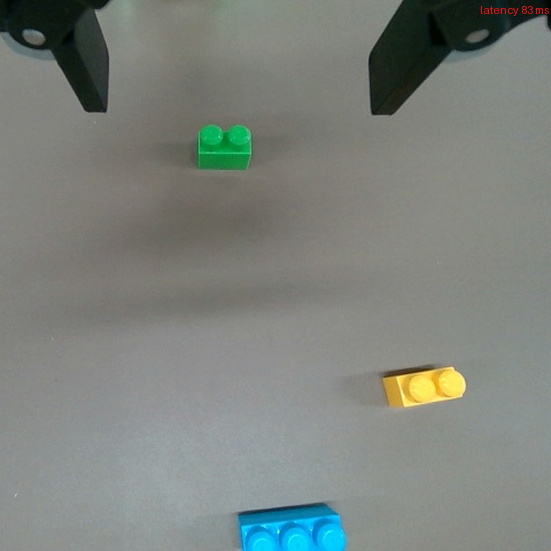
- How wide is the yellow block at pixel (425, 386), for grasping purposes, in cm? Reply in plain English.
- Somewhere near 3.3cm.
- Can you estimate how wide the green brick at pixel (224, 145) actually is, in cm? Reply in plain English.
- Something like 6.3cm.
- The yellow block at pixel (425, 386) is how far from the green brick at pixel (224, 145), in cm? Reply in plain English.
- Looks like 33.8cm.
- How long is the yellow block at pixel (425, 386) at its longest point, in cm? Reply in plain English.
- Looks like 7.7cm.
